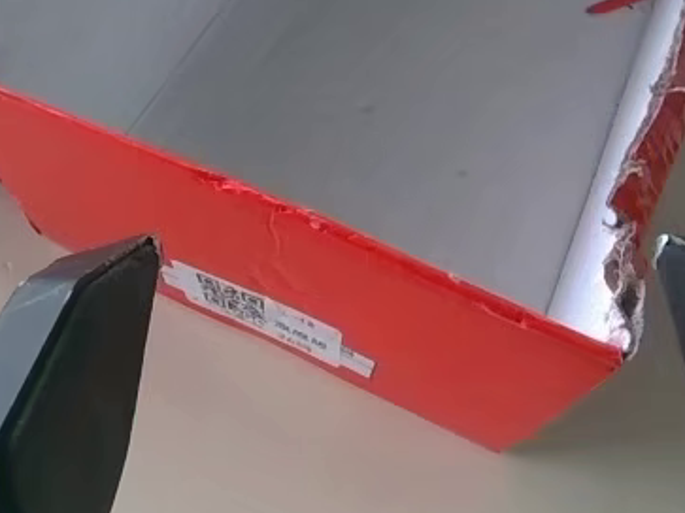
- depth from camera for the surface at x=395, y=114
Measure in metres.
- It's about 0.240 m away.
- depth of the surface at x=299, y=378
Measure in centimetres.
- It's roughly 20.2 cm from the lens.
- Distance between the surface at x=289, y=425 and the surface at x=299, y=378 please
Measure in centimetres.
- Straight line: 1.3 cm.
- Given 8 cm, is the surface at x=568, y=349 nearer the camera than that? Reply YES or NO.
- NO
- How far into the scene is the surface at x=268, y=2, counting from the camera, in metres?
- Close to 0.258 m.
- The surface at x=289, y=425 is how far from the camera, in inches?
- Around 7.8 in.
